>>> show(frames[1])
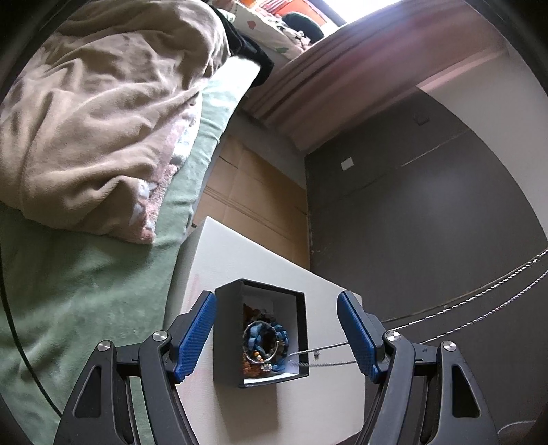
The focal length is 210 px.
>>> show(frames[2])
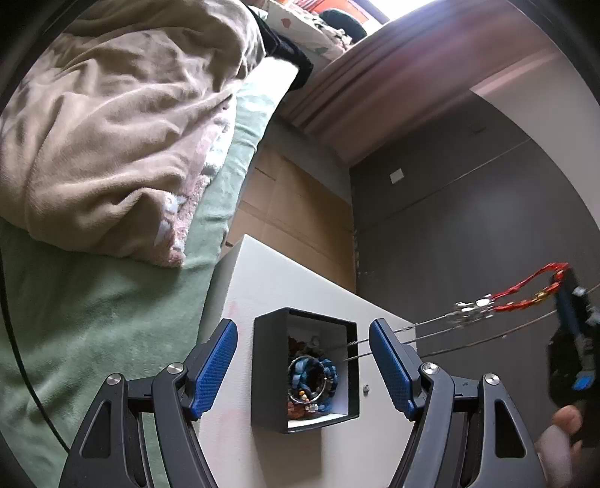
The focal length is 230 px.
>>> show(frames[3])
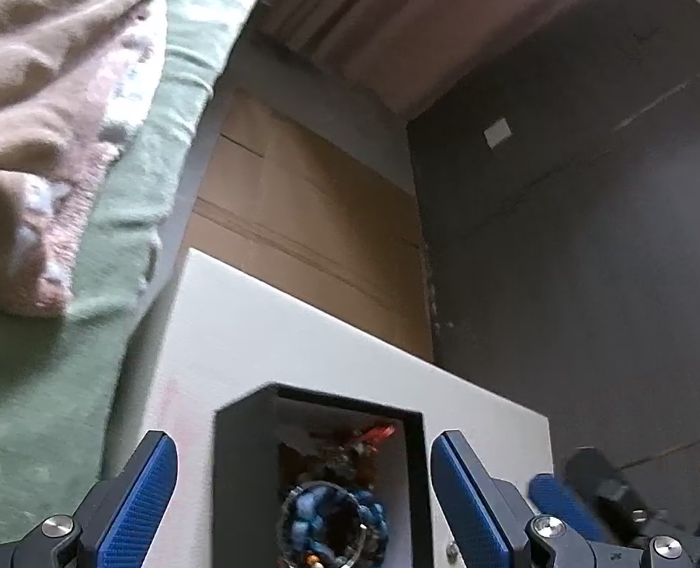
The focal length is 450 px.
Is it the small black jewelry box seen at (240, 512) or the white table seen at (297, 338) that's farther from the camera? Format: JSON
{"value": "white table"}

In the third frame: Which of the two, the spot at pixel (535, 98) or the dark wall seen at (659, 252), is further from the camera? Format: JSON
{"value": "spot at pixel (535, 98)"}

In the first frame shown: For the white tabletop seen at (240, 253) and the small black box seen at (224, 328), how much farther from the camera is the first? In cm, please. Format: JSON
{"value_cm": 9.4}

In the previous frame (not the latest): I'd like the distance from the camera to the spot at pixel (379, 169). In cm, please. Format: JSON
{"value_cm": 136.4}

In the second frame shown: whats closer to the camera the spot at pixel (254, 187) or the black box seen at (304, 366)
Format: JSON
{"value": "black box seen at (304, 366)"}

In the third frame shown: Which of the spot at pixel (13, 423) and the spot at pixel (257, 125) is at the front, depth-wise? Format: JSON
{"value": "spot at pixel (13, 423)"}

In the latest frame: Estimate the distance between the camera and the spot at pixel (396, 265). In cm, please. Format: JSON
{"value_cm": 120.0}

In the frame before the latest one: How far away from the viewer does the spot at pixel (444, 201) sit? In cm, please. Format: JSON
{"value_cm": 90.1}

